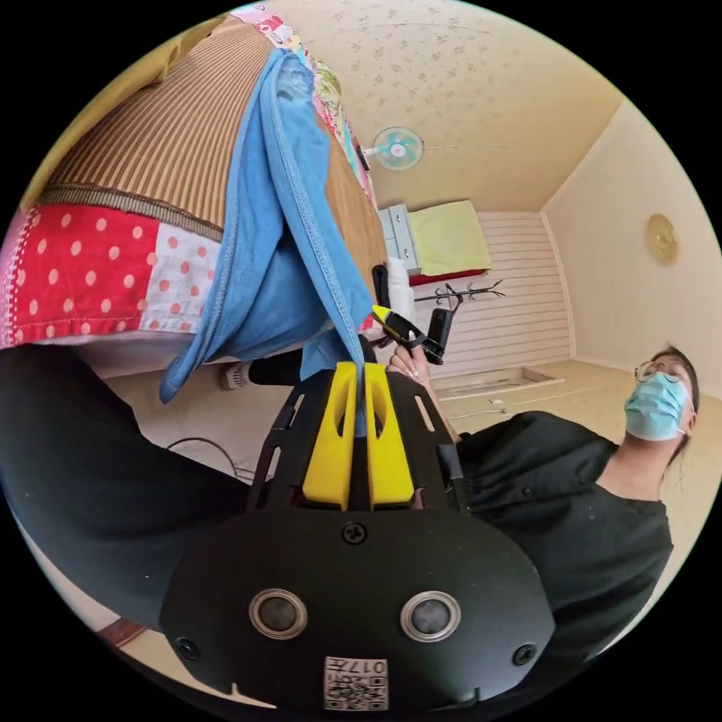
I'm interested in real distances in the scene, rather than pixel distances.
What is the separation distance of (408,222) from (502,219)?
1726mm

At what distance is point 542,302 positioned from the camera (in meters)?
2.640

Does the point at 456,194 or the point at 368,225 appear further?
the point at 456,194

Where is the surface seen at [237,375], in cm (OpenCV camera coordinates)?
(-59.9, 2.6, 89.6)

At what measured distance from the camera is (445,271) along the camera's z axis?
2689 millimetres

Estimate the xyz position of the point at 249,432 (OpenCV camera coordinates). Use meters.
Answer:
(-0.644, 0.350, 1.057)

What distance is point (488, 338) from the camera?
9.990 feet

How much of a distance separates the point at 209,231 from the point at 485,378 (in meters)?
3.719

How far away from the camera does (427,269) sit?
273.9 cm

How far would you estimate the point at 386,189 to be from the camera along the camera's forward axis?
2.149 meters

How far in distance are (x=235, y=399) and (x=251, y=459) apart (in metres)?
0.349

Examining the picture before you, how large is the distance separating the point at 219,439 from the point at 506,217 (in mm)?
4504

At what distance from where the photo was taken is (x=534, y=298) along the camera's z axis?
267.2 centimetres

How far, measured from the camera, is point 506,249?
2636 millimetres

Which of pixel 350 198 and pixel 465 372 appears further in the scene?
pixel 465 372

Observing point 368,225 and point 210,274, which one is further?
point 368,225

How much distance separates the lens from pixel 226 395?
3.108 feet

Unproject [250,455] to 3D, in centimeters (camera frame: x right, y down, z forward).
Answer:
(-64.0, 47.7, 103.2)

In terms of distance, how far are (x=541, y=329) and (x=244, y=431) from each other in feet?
13.385

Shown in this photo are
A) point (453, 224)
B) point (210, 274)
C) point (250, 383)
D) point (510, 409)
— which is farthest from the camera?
point (453, 224)

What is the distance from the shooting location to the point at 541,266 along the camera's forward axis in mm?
2513

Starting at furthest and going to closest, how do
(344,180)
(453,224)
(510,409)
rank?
(453,224) > (510,409) > (344,180)

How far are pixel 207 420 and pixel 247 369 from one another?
0.316 m
